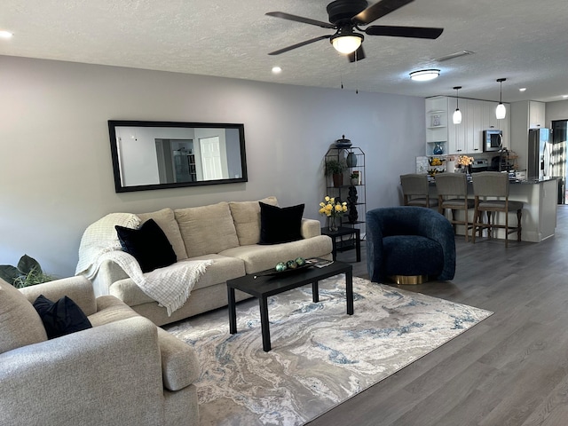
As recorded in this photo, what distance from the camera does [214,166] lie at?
4730 mm

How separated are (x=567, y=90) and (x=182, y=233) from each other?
7703 millimetres

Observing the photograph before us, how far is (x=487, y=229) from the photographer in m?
6.23

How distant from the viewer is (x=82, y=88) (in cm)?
379

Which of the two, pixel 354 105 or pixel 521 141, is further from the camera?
pixel 521 141

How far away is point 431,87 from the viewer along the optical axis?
6266 mm

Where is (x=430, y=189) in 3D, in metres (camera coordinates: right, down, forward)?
(2.62, -0.42, 6.95)

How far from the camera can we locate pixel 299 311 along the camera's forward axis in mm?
3621

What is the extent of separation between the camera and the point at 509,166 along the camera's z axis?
9062 mm

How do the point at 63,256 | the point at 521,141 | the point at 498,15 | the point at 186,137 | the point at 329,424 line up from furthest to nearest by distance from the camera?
1. the point at 521,141
2. the point at 186,137
3. the point at 63,256
4. the point at 498,15
5. the point at 329,424

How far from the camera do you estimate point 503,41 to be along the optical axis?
373 cm

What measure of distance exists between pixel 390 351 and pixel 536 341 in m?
1.04

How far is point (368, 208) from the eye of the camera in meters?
6.54

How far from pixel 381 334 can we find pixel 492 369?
0.80 meters

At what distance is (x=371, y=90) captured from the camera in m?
6.33

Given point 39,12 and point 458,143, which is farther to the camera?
point 458,143

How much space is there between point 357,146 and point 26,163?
14.8 ft

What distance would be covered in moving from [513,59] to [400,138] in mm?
2555

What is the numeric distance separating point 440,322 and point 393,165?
13.7ft

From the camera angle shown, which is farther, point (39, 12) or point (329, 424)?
point (39, 12)

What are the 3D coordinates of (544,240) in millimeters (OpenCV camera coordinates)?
(3806, 408, 5699)

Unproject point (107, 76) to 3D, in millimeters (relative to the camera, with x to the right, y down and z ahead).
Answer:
(-1769, -1368, 3916)

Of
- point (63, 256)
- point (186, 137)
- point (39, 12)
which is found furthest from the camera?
point (186, 137)
